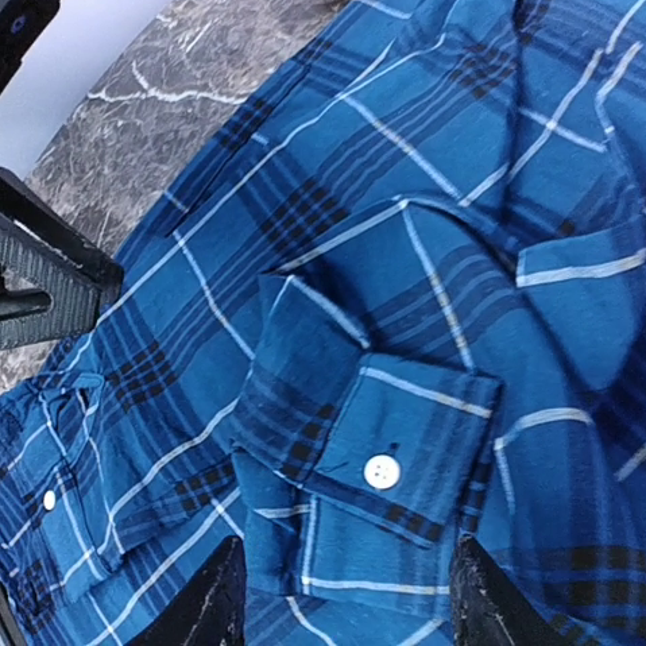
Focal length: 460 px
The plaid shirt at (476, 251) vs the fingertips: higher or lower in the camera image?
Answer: Higher.
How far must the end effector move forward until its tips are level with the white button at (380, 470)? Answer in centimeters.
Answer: 6.3 centimeters.
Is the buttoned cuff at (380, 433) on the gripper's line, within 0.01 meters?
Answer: No.
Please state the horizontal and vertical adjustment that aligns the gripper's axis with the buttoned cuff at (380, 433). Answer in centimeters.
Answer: 1.2 centimeters right, 2.2 centimeters down.
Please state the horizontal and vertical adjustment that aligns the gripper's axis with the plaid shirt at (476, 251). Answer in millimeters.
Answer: 47 millimeters right, 40 millimeters up.
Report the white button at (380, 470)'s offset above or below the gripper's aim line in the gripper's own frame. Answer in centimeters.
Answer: 3.3 centimeters down.
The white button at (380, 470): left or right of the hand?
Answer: Right.
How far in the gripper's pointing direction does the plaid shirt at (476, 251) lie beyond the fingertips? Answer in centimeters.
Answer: 9.9 centimeters.
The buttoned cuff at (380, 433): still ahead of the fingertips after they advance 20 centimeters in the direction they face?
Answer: No.
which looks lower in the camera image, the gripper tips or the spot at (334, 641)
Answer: The spot at (334, 641).
